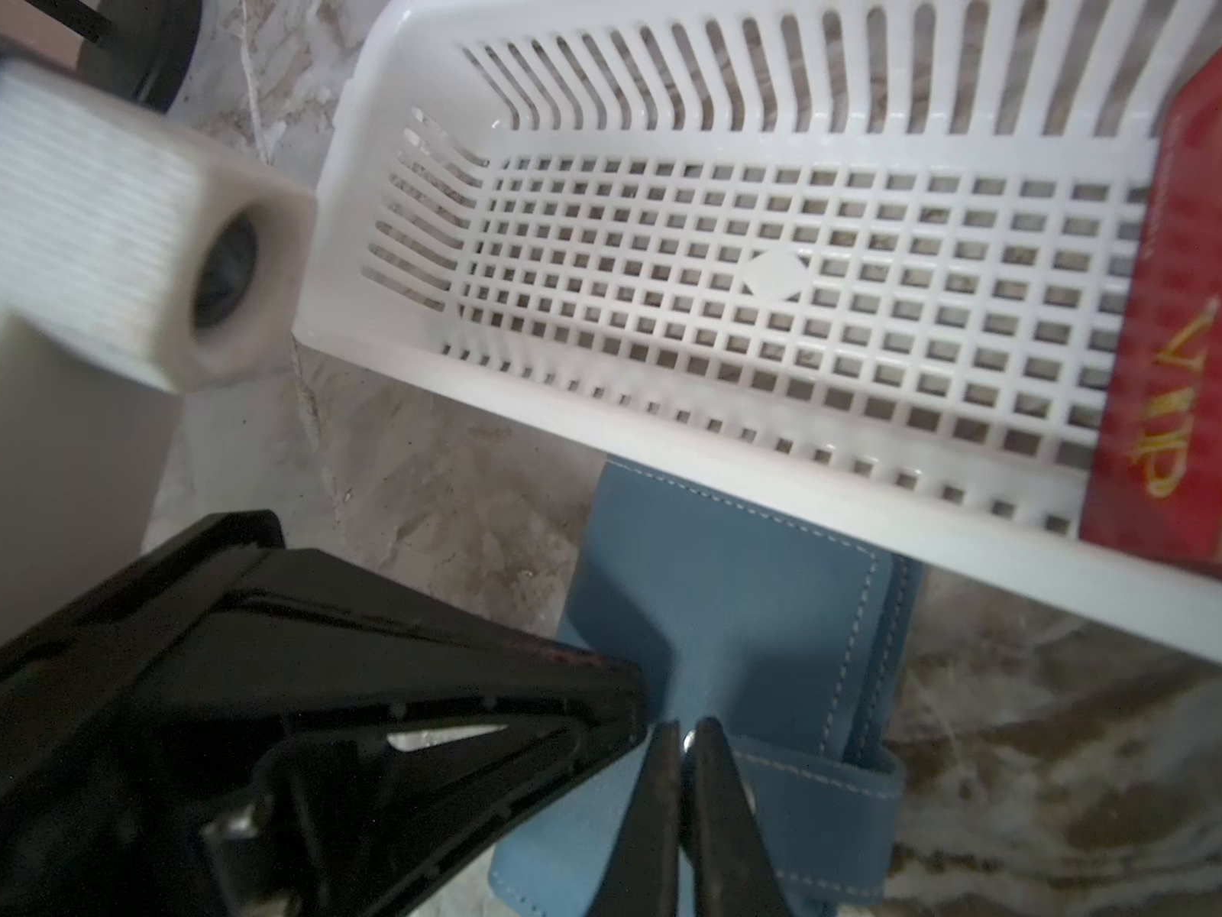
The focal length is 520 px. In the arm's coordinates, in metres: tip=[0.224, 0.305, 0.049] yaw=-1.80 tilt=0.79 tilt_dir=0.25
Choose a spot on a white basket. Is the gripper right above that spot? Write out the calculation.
White basket: at (752, 240)
Spot straight below the gripper: (740, 707)
Offset right in the picture ≈ 0.009 m
Offset up in the picture ≈ 0.110 m
Picture right, in the arm's axes = (cos(yaw), sin(yaw)) = (cos(-1.80), sin(-1.80)) = (-0.227, -0.974)
Picture up, in the arm's axes = (-sin(yaw), cos(yaw)) = (0.974, -0.227)
Move = offset right * picture right + offset up * picture up = 0.009 * (-0.227, -0.974) + 0.110 * (0.974, -0.227) = (0.105, -0.034) m
New position = tip + move = (0.224, 0.305) + (0.105, -0.034) = (0.329, 0.271) m
Length of the move = sqrt(0.105^2 + (-0.034)^2) = 0.110 m
Lined up (within 0.02 m)? 0.110 >= 0.02, so no
